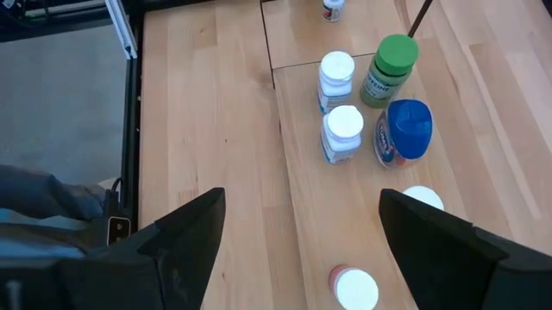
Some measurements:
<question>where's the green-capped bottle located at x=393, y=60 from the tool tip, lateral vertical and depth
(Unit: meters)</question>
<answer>right: 0.123 meters / up: 0.045 meters / forward: 0.234 meters</answer>
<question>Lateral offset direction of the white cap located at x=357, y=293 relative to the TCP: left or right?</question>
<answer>right</answer>
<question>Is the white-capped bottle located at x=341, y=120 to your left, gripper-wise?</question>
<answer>no</answer>
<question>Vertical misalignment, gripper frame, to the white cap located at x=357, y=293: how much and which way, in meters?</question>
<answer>down: 0.156 meters</answer>
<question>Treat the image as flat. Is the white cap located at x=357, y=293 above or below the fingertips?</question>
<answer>below</answer>
